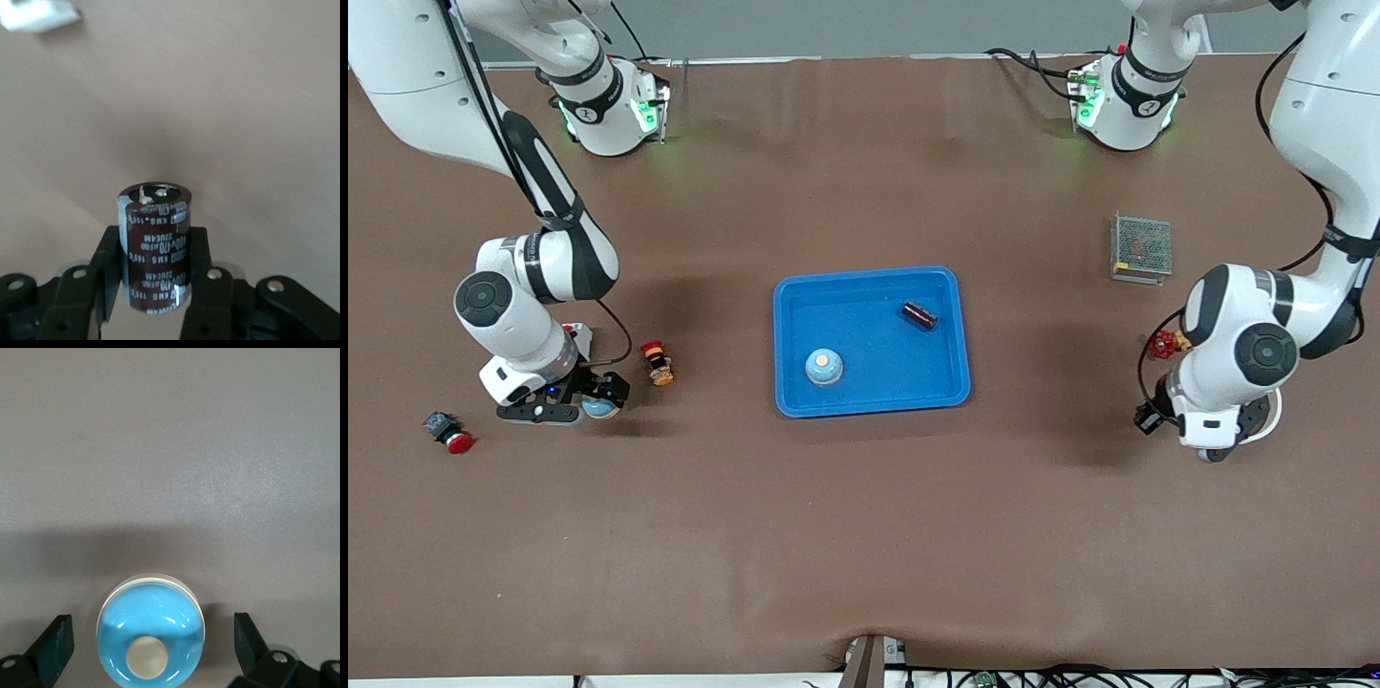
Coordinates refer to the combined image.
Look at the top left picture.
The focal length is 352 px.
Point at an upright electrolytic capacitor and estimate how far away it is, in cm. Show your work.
Pixel: (156, 222)
Edges: (154, 182), (154, 314)
Size in the image = 314 − 182 = 132 px
Real size ≈ 5.2 cm
Distance = focal length × real size / size in the image = 352 × 5.2 / 132 = 13.9 cm
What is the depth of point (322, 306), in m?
0.100
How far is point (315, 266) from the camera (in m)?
0.184
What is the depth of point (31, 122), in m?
0.185
